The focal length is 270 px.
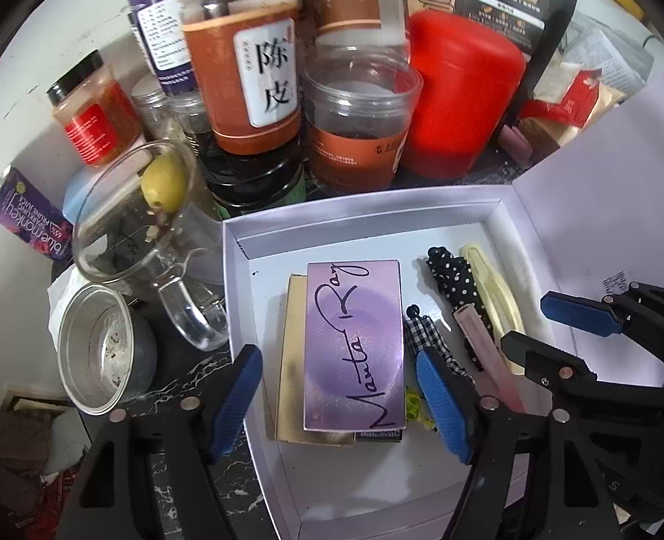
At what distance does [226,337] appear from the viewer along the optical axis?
0.133 metres

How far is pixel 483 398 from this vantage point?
7.0 cm

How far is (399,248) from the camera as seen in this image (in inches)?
8.29

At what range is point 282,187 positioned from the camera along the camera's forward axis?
168 millimetres

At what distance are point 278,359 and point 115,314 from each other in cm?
15.2

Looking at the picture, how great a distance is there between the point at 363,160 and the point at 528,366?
167 mm

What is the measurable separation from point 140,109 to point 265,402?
0.269 metres

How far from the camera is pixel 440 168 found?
22.4cm

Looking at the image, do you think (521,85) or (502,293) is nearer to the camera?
(502,293)

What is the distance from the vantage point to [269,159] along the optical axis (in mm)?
153

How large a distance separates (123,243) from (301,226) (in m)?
0.127

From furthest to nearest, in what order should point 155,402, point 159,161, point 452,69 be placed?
point 159,161 > point 155,402 > point 452,69

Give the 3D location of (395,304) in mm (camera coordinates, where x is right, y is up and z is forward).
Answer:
(33, -18, 134)

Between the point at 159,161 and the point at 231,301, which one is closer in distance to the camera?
the point at 231,301

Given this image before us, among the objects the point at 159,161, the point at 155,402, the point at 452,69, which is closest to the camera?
the point at 452,69

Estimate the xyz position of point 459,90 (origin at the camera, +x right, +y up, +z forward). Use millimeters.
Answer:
(91, 130, 146)

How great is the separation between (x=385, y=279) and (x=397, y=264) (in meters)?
0.011

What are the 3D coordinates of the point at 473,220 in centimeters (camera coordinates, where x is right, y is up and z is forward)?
(12.7, 4.5, 21.6)

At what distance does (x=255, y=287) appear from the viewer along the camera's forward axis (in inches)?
7.72

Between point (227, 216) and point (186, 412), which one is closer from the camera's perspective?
point (186, 412)

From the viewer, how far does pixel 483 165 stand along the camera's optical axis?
25.9 centimetres

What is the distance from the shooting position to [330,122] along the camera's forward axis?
15.7cm

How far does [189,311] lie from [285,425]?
0.259 feet
